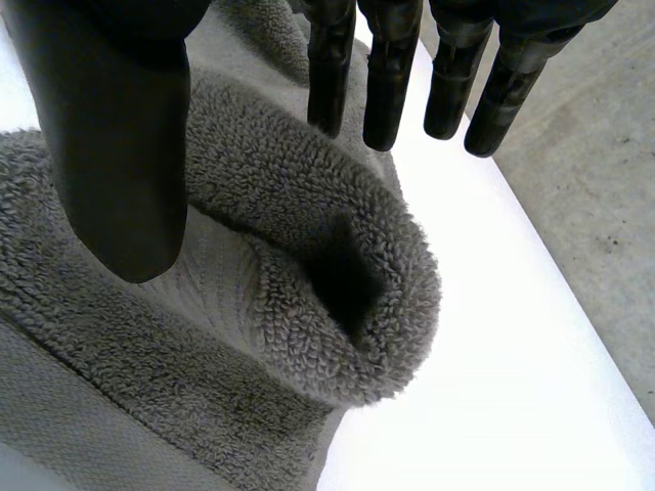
Prompt: Distance of the spot at pixel (x=418, y=83) from the lens?
Response: 0.560 m.

Prompt: Pick the farther one: the spot at pixel (x=634, y=413) or the spot at pixel (x=435, y=408).
Response: The spot at pixel (x=634, y=413).

Prompt: What's the difference between how far the spot at pixel (x=447, y=145) is and how far the spot at pixel (x=419, y=471) is from the camera?
Response: 0.293 m.

Prompt: Tell me the distance from the viewpoint to the spot at pixel (x=528, y=236).
Response: 0.555 m.

Prompt: please estimate depth for the spot at pixel (x=642, y=101)
Response: 0.514 m.

Prompt: The spot at pixel (x=435, y=408) to the spot at pixel (x=642, y=101), how far?
Response: 0.517 m.

